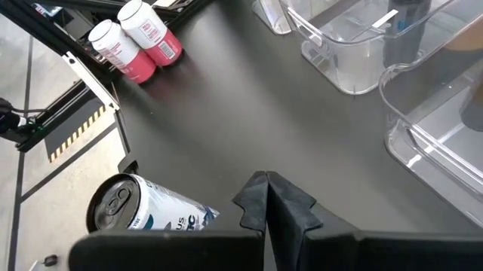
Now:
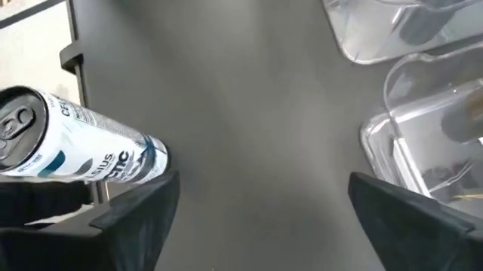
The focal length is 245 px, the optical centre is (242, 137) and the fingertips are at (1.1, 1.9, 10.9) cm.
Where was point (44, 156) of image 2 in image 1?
[141, 220]
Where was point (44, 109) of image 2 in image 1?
[137, 183]
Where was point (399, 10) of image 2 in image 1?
[368, 45]
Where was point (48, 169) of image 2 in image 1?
[145, 230]
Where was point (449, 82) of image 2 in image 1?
[441, 82]
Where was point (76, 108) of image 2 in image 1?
[154, 183]
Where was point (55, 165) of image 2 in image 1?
[147, 228]
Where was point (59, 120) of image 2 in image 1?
[146, 190]
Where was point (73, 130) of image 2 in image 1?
[156, 197]
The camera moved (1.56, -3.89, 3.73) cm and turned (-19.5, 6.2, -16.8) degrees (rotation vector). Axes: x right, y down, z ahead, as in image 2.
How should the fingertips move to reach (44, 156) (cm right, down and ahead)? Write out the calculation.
In image 1: (141, 220)
Lens distortion: small
Without the rotation = (141, 220) rotated by (19.5, -6.2, 16.8) degrees = (105, 100)
Disparity in x = 105 - 44 = 61 px
Pixels from centre = 105 - 242 = -137 px
Depth = (focal length * move right - pixels from centre * move ahead) / disparity = (245 * 1.56 - (-137) * 3.73) / 61 = (382.2 - (-511.01)) / 61 = 893.21 / 61 = 14.6 cm
Right of the camera = (x - centre x) * depth / focal length = (44 - 242) * 14.6 / 245 = -11.8 cm
Down from the camera = (y - centre y) * depth / focal length = (156 - 137) * 14.6 / 245 = 1.1 cm
From the fingertips = (right, down, depth) - fingertips = (-11.8, 1.1, 14.6) - (1.1, 1.9, 10.9) = (-12.9, -0.8, 3.7) cm
Between the fingers? no
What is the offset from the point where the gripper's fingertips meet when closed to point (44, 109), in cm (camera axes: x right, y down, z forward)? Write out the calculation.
In image 1: (137, 183)
Lens distortion: small
Without the rotation = (137, 183) rotated by (19.5, -6.2, 16.8) degrees = (105, 61)
Disparity in x = 105 - 44 = 61 px
Pixels from centre = 105 - 242 = -137 px
Depth = (focal length * move right - pixels from centre * move ahead) / disparity = (245 * 1.56 - (-137) * 3.73) / 61 = (382.2 - (-511.01)) / 61 = 893.21 / 61 = 14.6 cm
Right of the camera = (x - centre x) * depth / focal length = (44 - 242) * 14.6 / 245 = -11.8 cm
Down from the camera = (y - centre y) * depth / focal length = (109 - 137) * 14.6 / 245 = -1.7 cm
From the fingertips = (right, down, depth) - fingertips = (-11.8, -1.7, 14.6) - (1.1, 1.9, 10.9) = (-12.9, -3.6, 3.7) cm
Between the fingers? no
